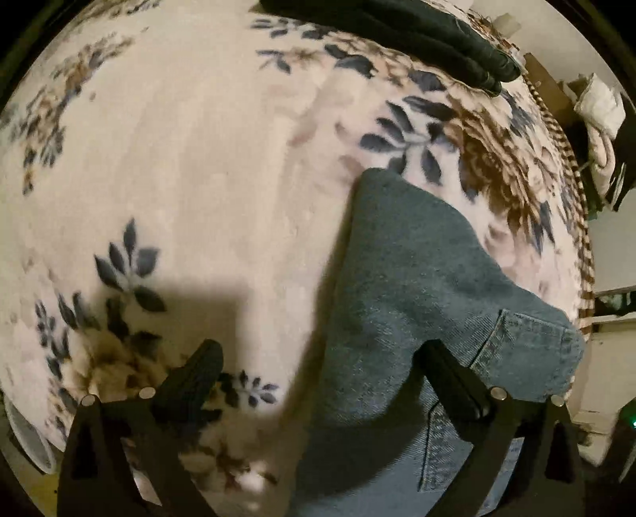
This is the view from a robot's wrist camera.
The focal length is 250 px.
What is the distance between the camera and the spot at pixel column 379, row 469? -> 8.8 cm
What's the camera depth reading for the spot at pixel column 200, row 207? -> 10.7 cm
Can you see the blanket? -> Yes
